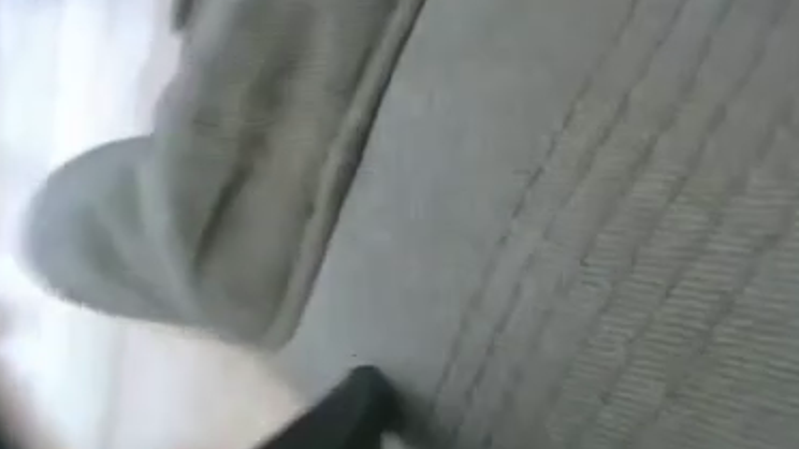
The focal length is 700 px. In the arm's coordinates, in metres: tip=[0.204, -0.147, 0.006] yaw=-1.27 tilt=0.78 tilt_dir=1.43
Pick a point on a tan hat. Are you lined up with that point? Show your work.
Tan hat: at (679, 228)
Going straight down, the gripper lands at: (495, 391)
Offset right in the image ≈ 0.032 m
Offset up in the image ≈ 0.026 m
Image right, in the arm's axes = (cos(yaw), sin(yaw)) = (cos(-1.27), sin(-1.27)) = (0.296, -0.955)
Image up, in the arm's axes = (-sin(yaw), cos(yaw)) = (0.955, 0.296)
Move = offset right × image right + offset up × image up = 0.032 × (0.296, -0.955) + 0.026 × (0.955, 0.296) = (0.034, -0.023) m
Goal = tip + move = (0.204, -0.147) + (0.034, -0.023) = (0.238, -0.170) m
Distance to move = √(0.034² + (-0.023)²) = 0.041 m
Lined up (within 0.02 m)? 0.041 ≥ 0.02, so no
